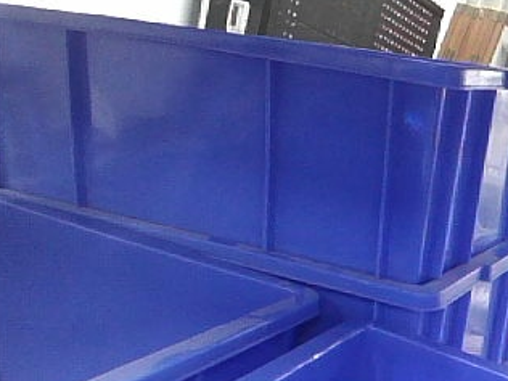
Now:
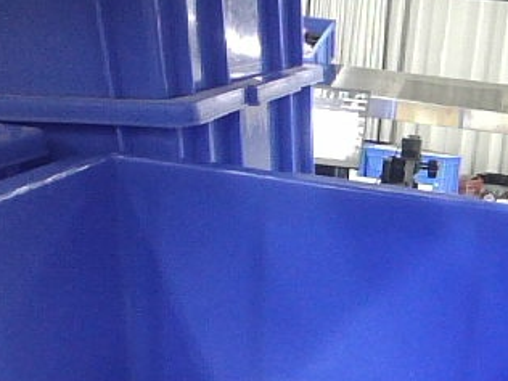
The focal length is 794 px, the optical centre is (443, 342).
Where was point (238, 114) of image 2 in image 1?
[471, 291]
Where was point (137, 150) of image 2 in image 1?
[386, 319]
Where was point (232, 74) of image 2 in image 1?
[473, 251]
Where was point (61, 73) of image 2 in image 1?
[343, 249]
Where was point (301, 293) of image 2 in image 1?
out of view
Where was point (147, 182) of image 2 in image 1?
[388, 350]
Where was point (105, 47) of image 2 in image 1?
[380, 238]
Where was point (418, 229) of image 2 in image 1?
out of view
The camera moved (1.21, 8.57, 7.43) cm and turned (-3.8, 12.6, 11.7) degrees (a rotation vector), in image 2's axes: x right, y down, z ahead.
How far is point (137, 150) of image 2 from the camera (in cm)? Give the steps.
Match in image 1: (386, 319)
Lens distortion: small
With the camera's turn undone = (386, 319) rotated by (3.8, -12.6, -11.7) degrees = (196, 295)
Disparity in y = 295 − 150 = 145 px
Pixels from centre = 295 − 342 = -47 px
Depth = (focal length × move down − pixels from centre × move ahead) / disparity = (794 × 8.57 − (-47) × 7.43) / 145 = (6804.58 − (-349.21)) / 145 = 7153.79 / 145 = 49.3 cm
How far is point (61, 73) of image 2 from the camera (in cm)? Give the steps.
Match in image 1: (343, 249)
Lens distortion: too large to triangulate
Depth by eye ≈ 48.7 cm
